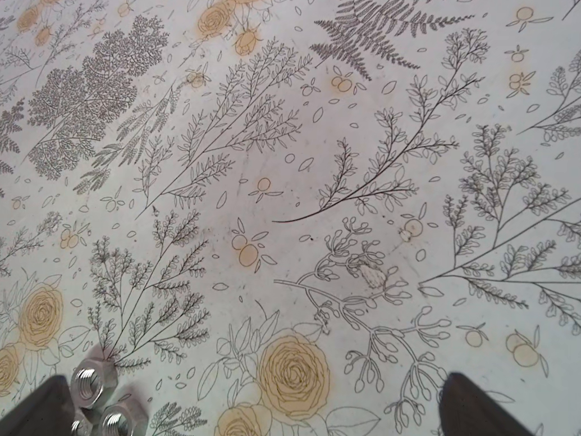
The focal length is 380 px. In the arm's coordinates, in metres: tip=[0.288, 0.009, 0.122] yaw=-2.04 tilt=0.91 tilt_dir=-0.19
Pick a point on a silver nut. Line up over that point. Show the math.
Silver nut: pixel (122, 428)
Going straight down, the gripper lands at: (332, 378)
Offset right in the image ≈ -0.124 m
Offset up in the image ≈ -0.028 m
Image right, in the arm's axes = (cos(yaw), sin(yaw)) = (cos(-2.04), sin(-2.04)) = (-0.452, -0.892)
Image up, in the arm's axes = (-sin(yaw), cos(yaw)) = (0.892, -0.452)
Move = offset right · image right + offset up · image up = -0.124 · (-0.452, -0.892) + (-0.028) · (0.892, -0.452) = (0.031, 0.123) m
Goal = tip + move = (0.288, 0.009) + (0.031, 0.123) = (0.319, 0.132) m
Length of the move = √(0.031² + 0.123²) = 0.127 m
Lined up before the move (within 0.02 m)? 0.127 ≥ 0.02, so no
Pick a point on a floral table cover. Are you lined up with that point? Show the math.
Floral table cover: pixel (290, 161)
Going straight down, the gripper lands at: (332, 378)
Offset right in the image ≈ -0.017 m
Offset up in the image ≈ 0.116 m
Image right, in the arm's axes = (cos(yaw), sin(yaw)) = (cos(-2.04), sin(-2.04)) = (-0.452, -0.892)
Image up, in the arm's axes = (-sin(yaw), cos(yaw)) = (0.892, -0.452)
Move = offset right · image right + offset up · image up = -0.017 · (-0.452, -0.892) + 0.116 · (0.892, -0.452) = (0.111, -0.037) m
Goal = tip + move = (0.288, 0.009) + (0.111, -0.037) = (0.399, -0.028) m
Length of the move = √(0.111² + (-0.037)²) = 0.117 m
Lined up (within 0.02 m)? 0.117 ≥ 0.02, so no
